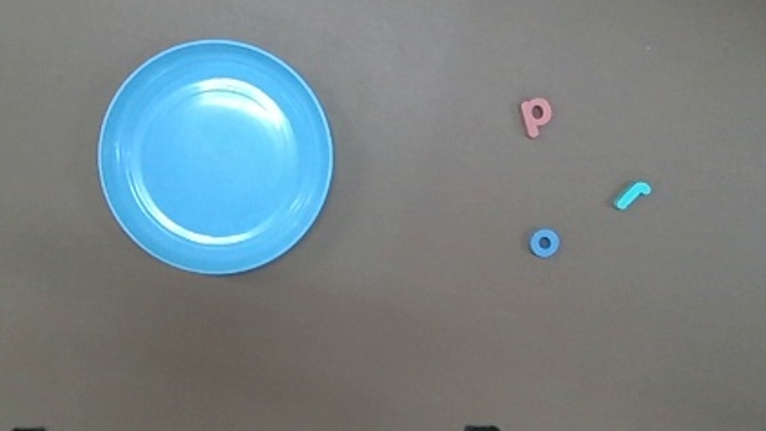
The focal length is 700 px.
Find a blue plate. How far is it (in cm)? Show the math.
Location: (214, 136)
Endpoints: (111, 104), (319, 209)
Span in the image = sqrt((319 - 111)^2 + (209 - 104)^2) = 233 px
Physical span ≈ 19.7 cm
Depth = focal length * physical span / span in the image = 700 * 19.7 / 233 = 59.2 cm
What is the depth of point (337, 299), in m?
0.625
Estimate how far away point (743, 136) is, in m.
0.617
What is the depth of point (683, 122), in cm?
61.6
